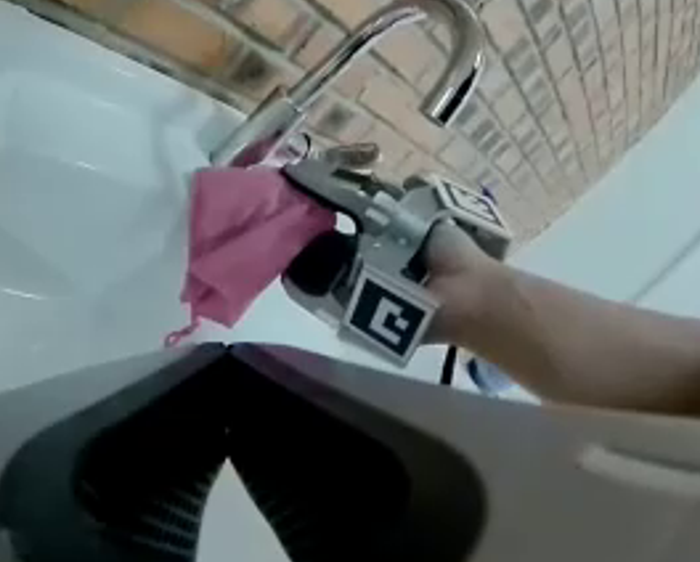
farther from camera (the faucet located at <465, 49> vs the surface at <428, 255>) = surface at <428, 255>
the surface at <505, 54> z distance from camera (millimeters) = 550
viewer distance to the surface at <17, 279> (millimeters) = 222
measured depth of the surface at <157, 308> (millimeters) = 321
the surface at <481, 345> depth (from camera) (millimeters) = 292
